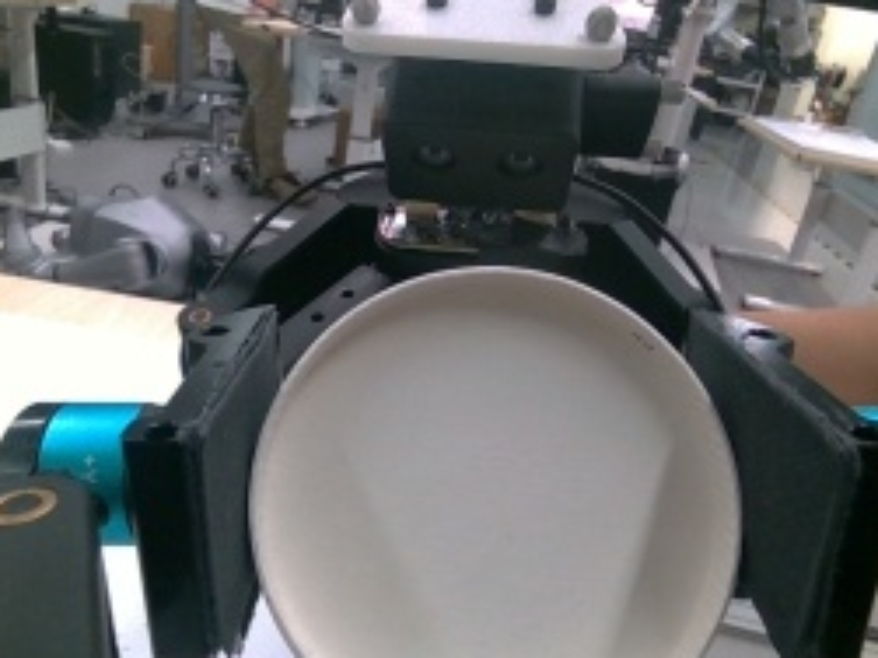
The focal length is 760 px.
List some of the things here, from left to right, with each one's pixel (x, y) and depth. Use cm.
1. cardboard box: [159, 33]; 431.7 cm
2. office chair: [201, 162]; 331.9 cm

